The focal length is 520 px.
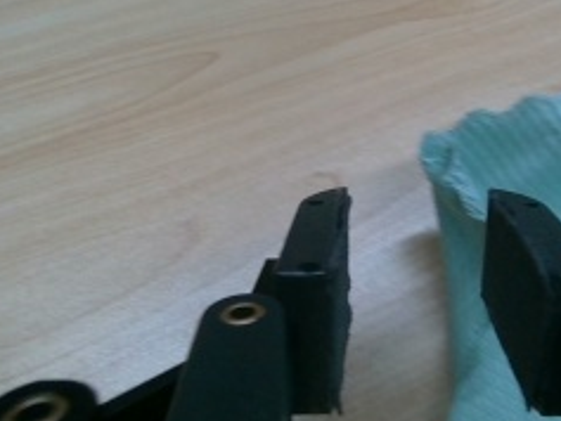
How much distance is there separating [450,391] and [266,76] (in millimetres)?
114

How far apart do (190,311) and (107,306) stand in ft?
0.070

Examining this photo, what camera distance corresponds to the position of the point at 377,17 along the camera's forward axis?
7.25 inches

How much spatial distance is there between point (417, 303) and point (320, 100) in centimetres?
7.4

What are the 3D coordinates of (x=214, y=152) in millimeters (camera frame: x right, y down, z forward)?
(-19, -18, 162)

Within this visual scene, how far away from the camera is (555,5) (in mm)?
179

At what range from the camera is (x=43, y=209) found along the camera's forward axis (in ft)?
0.520

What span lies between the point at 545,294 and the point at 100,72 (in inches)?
6.35

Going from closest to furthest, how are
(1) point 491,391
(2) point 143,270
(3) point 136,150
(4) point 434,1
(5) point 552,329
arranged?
(5) point 552,329
(1) point 491,391
(2) point 143,270
(3) point 136,150
(4) point 434,1

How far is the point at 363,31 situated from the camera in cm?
18.1

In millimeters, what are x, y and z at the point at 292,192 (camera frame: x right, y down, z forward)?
(4, -5, 152)

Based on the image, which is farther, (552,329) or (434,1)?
(434,1)

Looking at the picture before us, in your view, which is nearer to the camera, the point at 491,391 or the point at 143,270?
the point at 491,391

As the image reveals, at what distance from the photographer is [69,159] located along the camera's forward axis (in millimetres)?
166

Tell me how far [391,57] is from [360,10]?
0.085 feet

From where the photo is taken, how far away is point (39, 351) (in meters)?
0.138

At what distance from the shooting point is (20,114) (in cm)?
17.7

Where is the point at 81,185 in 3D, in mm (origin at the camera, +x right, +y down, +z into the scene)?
(-57, -7, 161)

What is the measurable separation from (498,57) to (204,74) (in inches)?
3.98

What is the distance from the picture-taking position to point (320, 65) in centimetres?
17.5

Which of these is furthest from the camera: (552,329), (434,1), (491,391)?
(434,1)

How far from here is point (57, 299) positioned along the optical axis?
144 millimetres

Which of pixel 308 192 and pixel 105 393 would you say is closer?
pixel 105 393
